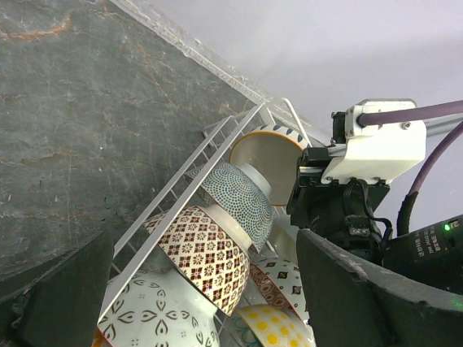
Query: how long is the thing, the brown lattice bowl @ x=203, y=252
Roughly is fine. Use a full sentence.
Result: Based on the photo, the length of the brown lattice bowl @ x=203, y=252 is estimated at 3 inches.
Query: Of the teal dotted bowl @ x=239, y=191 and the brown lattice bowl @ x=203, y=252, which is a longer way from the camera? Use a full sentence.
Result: For the teal dotted bowl @ x=239, y=191 versus the brown lattice bowl @ x=203, y=252, the deeper object is the teal dotted bowl.
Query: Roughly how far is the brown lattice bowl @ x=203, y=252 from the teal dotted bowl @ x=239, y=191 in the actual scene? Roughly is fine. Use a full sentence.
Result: Taking depth into account, the brown lattice bowl @ x=203, y=252 and the teal dotted bowl @ x=239, y=191 are 3 inches apart.
